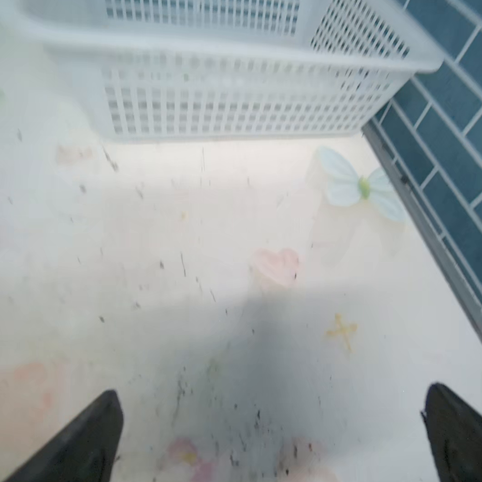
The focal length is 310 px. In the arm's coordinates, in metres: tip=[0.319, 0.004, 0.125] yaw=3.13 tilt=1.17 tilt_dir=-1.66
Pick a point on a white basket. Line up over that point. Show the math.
White basket: at (212, 65)
Where the gripper would land: (230, 447)
Error right in the image ≈ -0.038 m
Error up in the image ≈ 0.205 m
Image right, in the arm's axes = (cos(yaw), sin(yaw)) = (cos(3.13), sin(3.13)) = (-1.000, 0.012)
Image up, in the arm's axes = (-sin(yaw), cos(yaw)) = (-0.012, -1.000)
Move = error right × image right + error up × image up = -0.038 × (-1.000, 0.012) + 0.205 × (-0.012, -1.000) = (0.036, -0.205) m
Target = tip + move = (0.319, 0.004) + (0.036, -0.205) = (0.355, -0.201) m
Length of the move = √(0.036² + (-0.205)²) = 0.208 m
Lined up before the move (within 0.02 m)? 0.208 ≥ 0.02, so no
